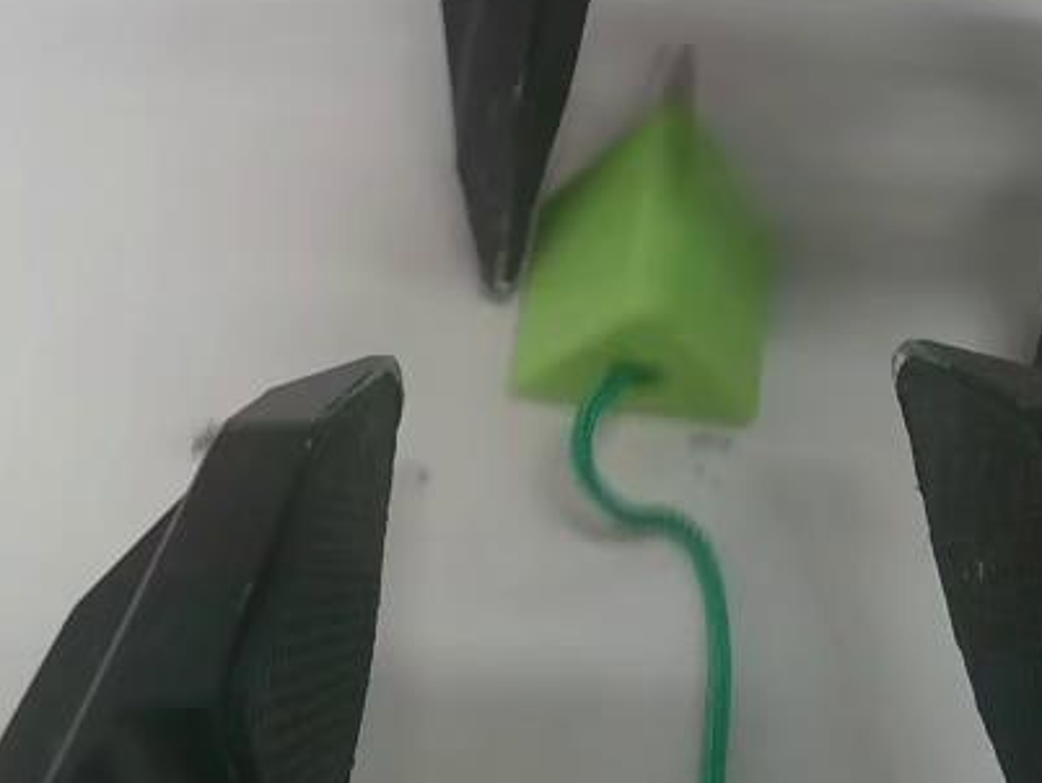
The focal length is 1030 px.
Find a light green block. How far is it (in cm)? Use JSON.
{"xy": [649, 273], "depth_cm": 12.1}
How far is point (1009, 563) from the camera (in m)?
0.076
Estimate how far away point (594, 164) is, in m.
0.143
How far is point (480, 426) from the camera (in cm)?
12.9
